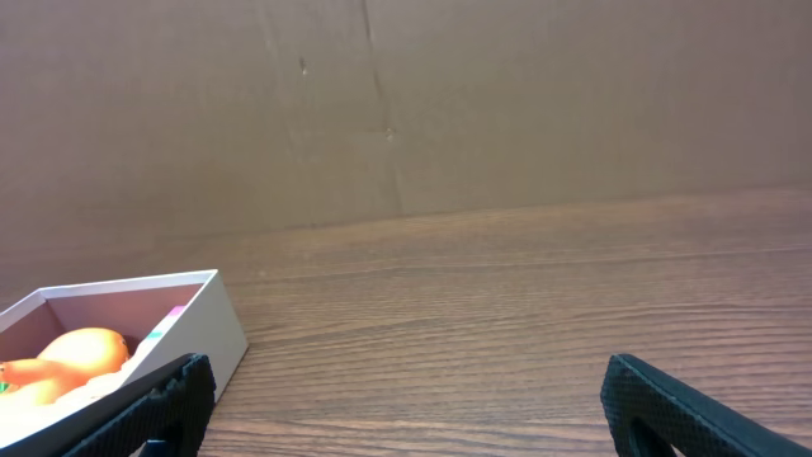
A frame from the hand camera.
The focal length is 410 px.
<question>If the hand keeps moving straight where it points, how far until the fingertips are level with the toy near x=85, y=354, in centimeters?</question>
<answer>about 20.2 cm</answer>
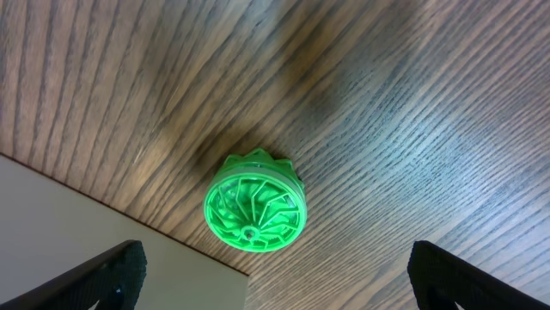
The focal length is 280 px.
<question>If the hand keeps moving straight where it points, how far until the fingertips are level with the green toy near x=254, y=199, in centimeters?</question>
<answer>about 3.9 cm</answer>
